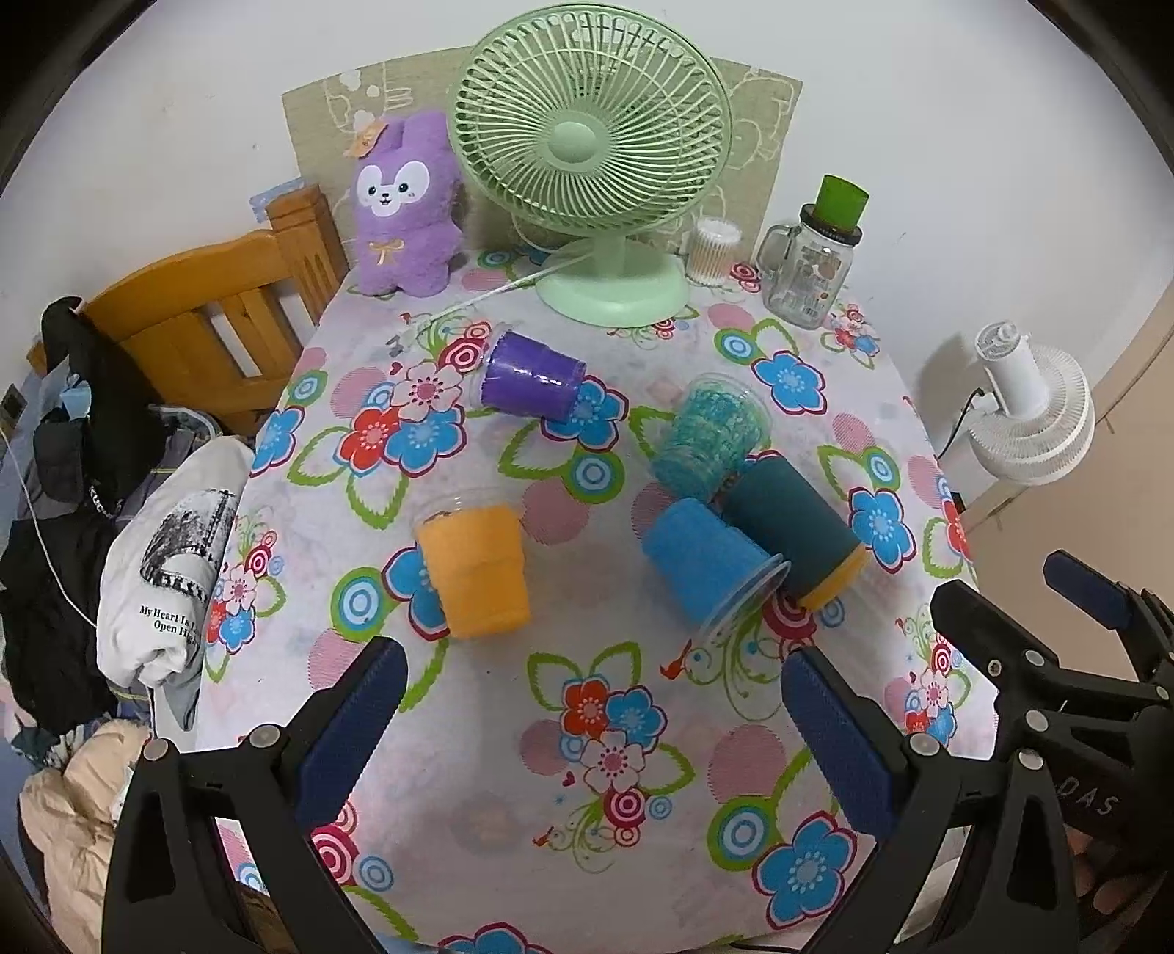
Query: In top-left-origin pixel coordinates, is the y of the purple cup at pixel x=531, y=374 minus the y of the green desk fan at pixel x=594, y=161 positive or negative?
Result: positive
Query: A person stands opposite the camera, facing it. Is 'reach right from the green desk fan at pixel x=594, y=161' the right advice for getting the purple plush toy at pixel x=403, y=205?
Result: yes
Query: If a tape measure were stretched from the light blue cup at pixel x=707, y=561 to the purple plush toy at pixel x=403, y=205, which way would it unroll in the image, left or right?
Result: left
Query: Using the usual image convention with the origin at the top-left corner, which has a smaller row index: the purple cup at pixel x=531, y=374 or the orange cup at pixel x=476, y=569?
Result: the purple cup
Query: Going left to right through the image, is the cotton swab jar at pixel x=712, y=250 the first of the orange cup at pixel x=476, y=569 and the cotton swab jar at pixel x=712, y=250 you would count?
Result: no
